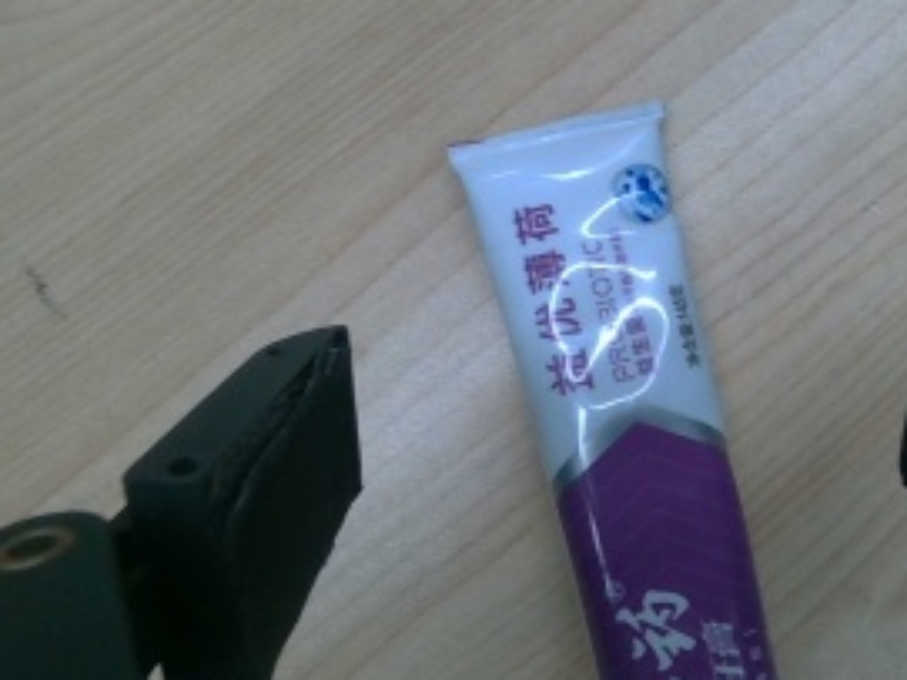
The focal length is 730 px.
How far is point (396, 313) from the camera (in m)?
0.163
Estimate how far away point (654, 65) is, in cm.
16.1
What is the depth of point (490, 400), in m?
0.158
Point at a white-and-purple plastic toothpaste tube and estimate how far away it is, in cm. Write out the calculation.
Location: (563, 182)
Opposite edges: (543, 447), (720, 411)
Apparent size = sqrt((720 - 543)^2 + (447 - 411)^2) = 181 px
Real size ≈ 3.5 cm
Distance from the camera = focal length * real size / apparent size = 730 * 3.5 / 181 = 14.1 cm
